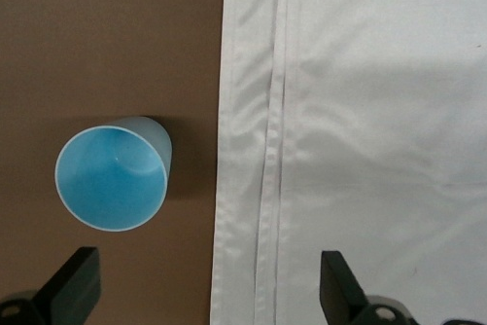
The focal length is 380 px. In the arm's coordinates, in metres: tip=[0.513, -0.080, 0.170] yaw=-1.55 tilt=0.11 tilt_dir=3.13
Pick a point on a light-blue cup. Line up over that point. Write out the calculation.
Light-blue cup: pixel (113, 166)
Spot straight below the gripper: (223, 157)
Error right in the picture ≈ -0.096 m
Error up in the picture ≈ -0.005 m
Picture right, in the arm's axes = (cos(yaw), sin(yaw)) = (cos(-1.55), sin(-1.55)) = (0.021, -1.000)
Picture up, in the arm's axes = (-sin(yaw), cos(yaw)) = (1.000, 0.021)
Move = error right · picture right + error up · picture up = -0.096 · (0.021, -1.000) + (-0.005) · (1.000, 0.021) = (-0.007, 0.096) m
New position = tip + move = (0.513, -0.080) + (-0.007, 0.096) = (0.506, 0.016) m
Length of the move = √((-0.007)² + 0.096²) = 0.096 m
Lined up before moving (within 0.02 m)? 0.096 ≥ 0.02, so no
